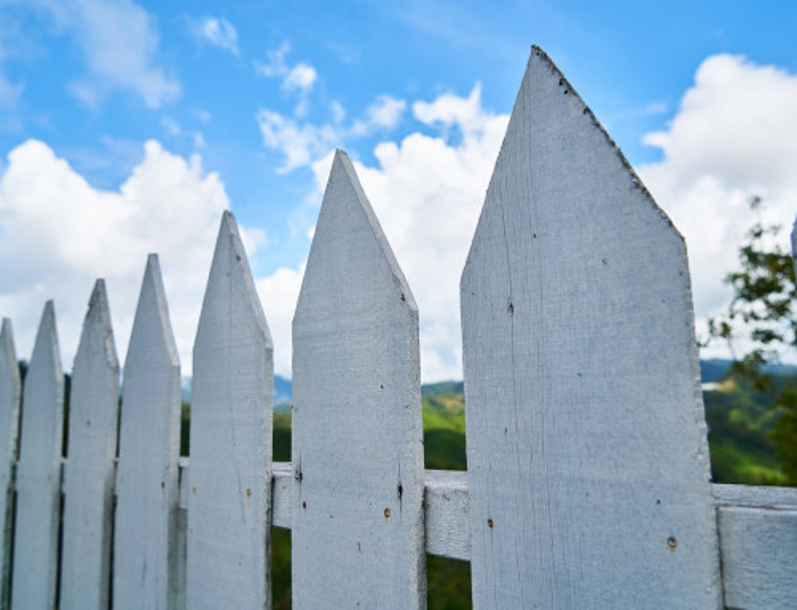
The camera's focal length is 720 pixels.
Find the distance between the weathered wood plank near (447, 515) and the camera. Answer in a sentence.
The distance from the camera to the weathered wood plank near (447, 515) comes out to 20.9 inches.
